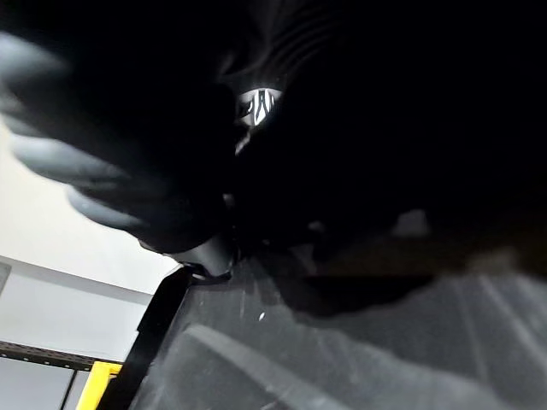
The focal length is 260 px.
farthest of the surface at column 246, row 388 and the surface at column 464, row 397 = the surface at column 246, row 388
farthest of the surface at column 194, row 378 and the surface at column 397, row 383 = the surface at column 194, row 378
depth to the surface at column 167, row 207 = 63 millimeters
